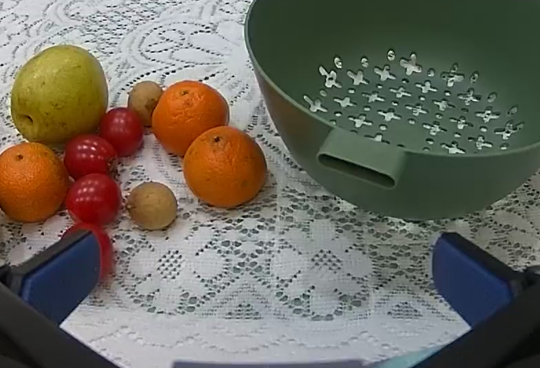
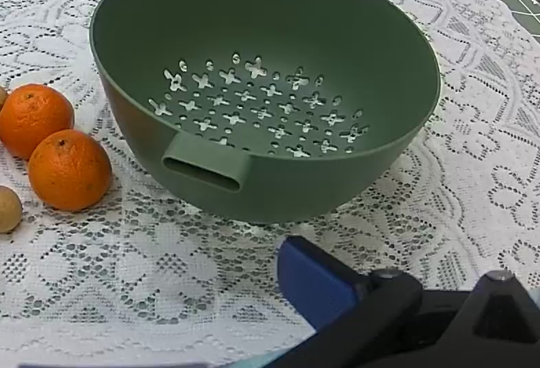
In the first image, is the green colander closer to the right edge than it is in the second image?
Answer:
Yes
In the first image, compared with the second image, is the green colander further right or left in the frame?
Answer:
Right
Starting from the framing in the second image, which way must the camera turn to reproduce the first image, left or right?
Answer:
Left
